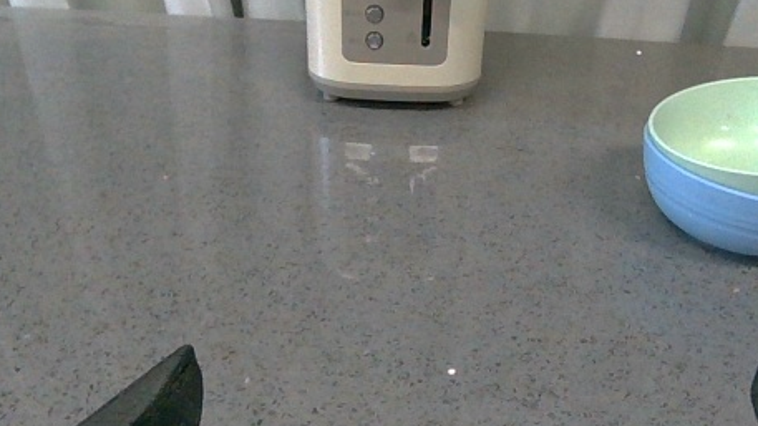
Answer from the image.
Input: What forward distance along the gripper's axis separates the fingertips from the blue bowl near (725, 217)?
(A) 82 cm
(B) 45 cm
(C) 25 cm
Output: C
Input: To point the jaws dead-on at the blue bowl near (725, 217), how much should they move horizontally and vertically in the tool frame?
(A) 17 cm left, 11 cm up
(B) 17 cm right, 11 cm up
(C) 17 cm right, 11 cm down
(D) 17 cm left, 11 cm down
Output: C
